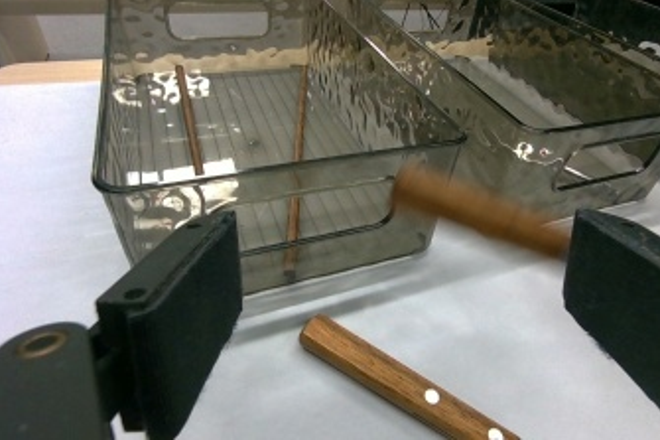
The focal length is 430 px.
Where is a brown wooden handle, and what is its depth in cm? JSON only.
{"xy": [353, 356], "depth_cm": 18.1}
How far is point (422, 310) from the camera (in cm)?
21.6
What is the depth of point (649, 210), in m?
0.305
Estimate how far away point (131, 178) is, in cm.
25.5
